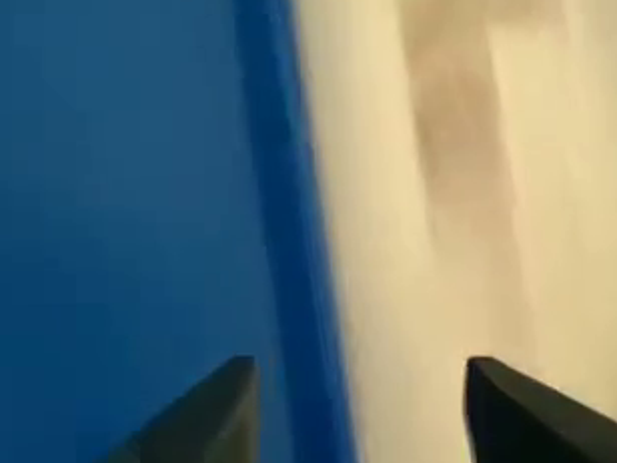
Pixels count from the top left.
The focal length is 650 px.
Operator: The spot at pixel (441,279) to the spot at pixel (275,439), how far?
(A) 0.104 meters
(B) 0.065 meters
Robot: A
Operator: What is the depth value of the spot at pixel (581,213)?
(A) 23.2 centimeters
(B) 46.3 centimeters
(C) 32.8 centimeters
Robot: C
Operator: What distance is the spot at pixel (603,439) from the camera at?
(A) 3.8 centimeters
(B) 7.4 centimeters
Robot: B
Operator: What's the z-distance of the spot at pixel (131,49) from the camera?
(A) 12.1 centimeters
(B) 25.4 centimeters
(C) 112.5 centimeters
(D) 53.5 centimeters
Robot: B
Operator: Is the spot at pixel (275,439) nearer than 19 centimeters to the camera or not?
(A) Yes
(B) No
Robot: B
